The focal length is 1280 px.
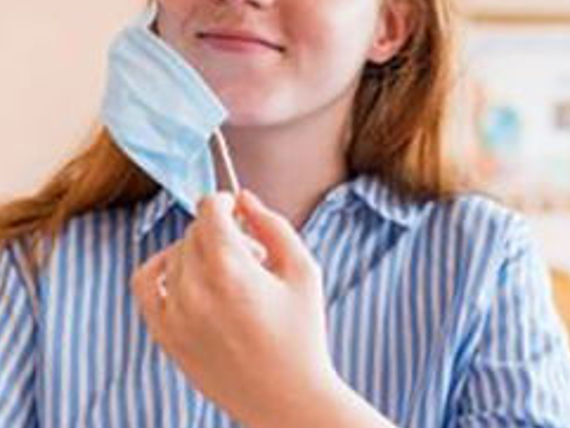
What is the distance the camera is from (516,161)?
656 cm

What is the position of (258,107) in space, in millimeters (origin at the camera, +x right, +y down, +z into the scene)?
(-17, -73, 889)

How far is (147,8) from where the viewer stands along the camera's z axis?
846mm

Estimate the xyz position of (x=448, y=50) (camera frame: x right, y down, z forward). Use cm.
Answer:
(13, -13, 101)

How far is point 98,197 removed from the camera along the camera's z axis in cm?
98

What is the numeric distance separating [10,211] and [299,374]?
42cm

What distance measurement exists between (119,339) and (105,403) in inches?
1.8

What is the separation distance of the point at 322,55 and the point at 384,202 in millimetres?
128

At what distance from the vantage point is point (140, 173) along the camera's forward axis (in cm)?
98

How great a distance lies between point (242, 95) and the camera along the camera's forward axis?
0.88 m

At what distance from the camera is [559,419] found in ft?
2.72

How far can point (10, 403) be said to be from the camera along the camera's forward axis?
34.8 inches

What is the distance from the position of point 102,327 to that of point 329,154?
0.72 ft

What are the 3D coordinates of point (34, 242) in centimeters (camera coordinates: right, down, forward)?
(-18, 2, 95)

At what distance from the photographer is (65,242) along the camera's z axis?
942mm

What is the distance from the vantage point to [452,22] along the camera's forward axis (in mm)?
1015

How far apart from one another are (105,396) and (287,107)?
0.77 feet
